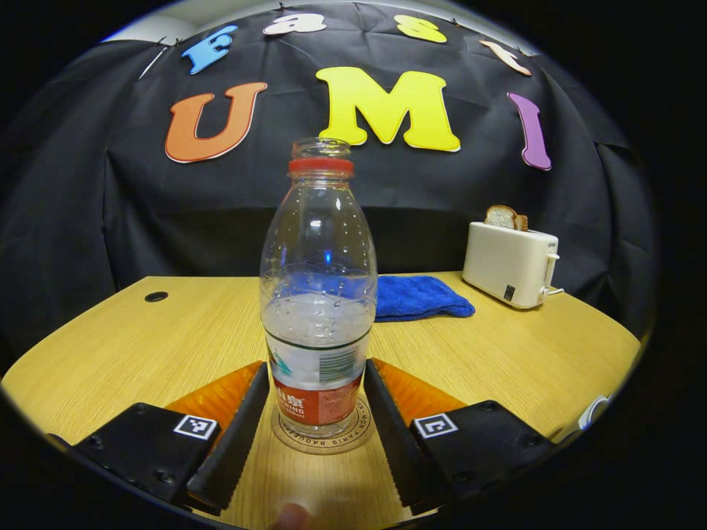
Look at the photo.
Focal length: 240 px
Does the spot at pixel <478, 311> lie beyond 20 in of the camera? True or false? false
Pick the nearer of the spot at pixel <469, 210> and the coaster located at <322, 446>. That's the coaster located at <322, 446>.
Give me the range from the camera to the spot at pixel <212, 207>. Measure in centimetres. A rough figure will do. I'd say 46 cm.
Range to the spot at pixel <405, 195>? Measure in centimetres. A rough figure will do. It's about 52 cm away.
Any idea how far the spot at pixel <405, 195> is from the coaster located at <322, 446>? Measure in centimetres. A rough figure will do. Roughly 54 cm in a straight line.
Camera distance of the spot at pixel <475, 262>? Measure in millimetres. Its depth is about 464 mm.
